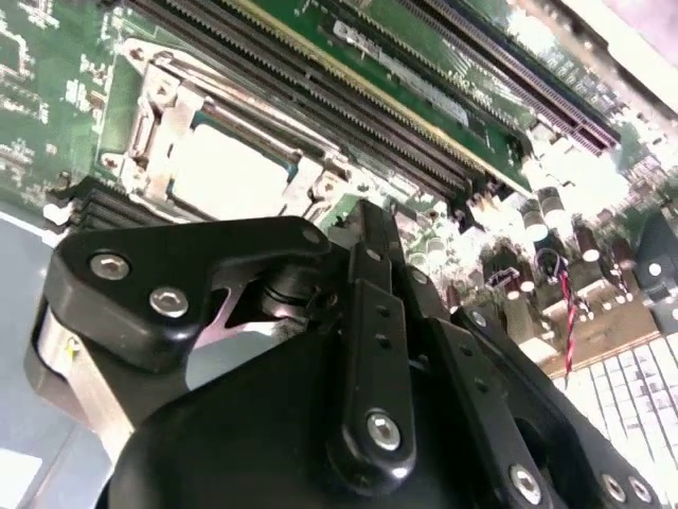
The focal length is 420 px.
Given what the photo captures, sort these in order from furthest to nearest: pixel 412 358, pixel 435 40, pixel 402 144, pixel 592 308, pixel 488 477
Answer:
1. pixel 592 308
2. pixel 402 144
3. pixel 435 40
4. pixel 412 358
5. pixel 488 477

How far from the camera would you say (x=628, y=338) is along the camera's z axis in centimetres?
16.4

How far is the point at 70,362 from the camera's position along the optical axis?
0.073 metres

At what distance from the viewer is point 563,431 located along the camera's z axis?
87 mm

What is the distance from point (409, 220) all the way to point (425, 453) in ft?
0.375

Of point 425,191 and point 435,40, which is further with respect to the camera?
point 425,191

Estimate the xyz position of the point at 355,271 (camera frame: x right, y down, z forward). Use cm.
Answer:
(0.4, 0.5, 10.4)

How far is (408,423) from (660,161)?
5.61 inches

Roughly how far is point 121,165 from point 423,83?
12.9 cm

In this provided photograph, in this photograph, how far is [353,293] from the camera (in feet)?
0.303

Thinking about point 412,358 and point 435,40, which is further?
point 435,40

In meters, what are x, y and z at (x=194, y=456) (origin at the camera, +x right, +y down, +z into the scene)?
(-0.018, 0.026, 0.054)

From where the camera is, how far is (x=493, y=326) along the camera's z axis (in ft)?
0.383

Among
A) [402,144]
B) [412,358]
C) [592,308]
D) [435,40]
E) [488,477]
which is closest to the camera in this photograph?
[488,477]

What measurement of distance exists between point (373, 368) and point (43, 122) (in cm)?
17.7

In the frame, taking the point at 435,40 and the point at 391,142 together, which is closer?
the point at 435,40

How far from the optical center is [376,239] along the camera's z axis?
12.7cm

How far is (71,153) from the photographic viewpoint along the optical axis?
18.1 cm

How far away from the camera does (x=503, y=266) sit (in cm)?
18.1

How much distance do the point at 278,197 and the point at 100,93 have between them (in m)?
0.077

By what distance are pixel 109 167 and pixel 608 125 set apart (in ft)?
0.634

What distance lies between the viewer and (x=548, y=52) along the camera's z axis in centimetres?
12.4

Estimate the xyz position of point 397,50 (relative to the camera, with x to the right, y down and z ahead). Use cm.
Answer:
(1.8, -6.1, 12.7)
